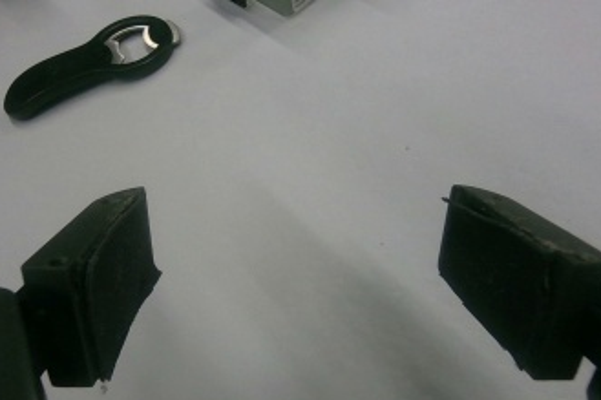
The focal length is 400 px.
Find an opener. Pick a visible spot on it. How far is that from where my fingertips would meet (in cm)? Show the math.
Where the fingertips would meet: at (299, 242), depth ≈ 11.2 cm
Opener: at (86, 63), depth ≈ 20.4 cm
Forward = object depth - fingertip depth = 20.4 - 11.2 = 9.2 cm
Right of the fingertips ≈ -10.2 cm
Down from the fingertips ≈ -8.7 cm
Total distance = √(forward² + right² + down²) = √(9.2² + (-10.2)² + (-8.7)²) = 16.3 cm
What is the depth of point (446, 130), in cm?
15.5
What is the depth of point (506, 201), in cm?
8.5
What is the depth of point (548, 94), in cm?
15.4
